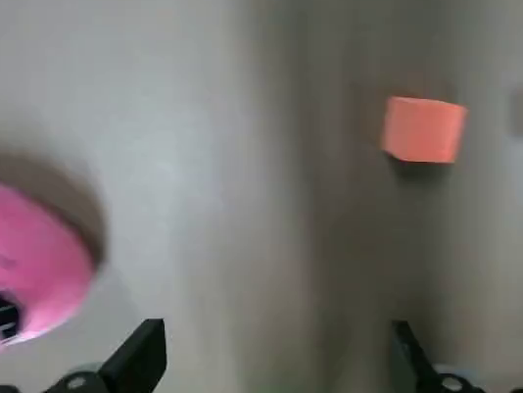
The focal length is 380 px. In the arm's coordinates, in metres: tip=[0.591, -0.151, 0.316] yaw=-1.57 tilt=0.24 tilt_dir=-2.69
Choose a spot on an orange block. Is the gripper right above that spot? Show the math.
Orange block: at (424, 129)
Where the gripper would land: (268, 154)
Offset right in the image ≈ 0.168 m
Offset up in the image ≈ 0.035 m
Image right, in the arm's axes = (cos(yaw), sin(yaw)) = (cos(-1.57), sin(-1.57)) = (0.001, -1.000)
Image up, in the arm's axes = (-sin(yaw), cos(yaw)) = (1.000, 0.001)
Move = offset right × image right + offset up × image up = 0.168 × (0.001, -1.000) + 0.035 × (1.000, 0.001) = (0.035, -0.168) m
New position = tip + move = (0.591, -0.151) + (0.035, -0.168) = (0.626, -0.319) m
Distance to move = √(0.035² + (-0.168)²) = 0.172 m
Lined up (within 0.02 m)? 0.172 ≥ 0.02, so no
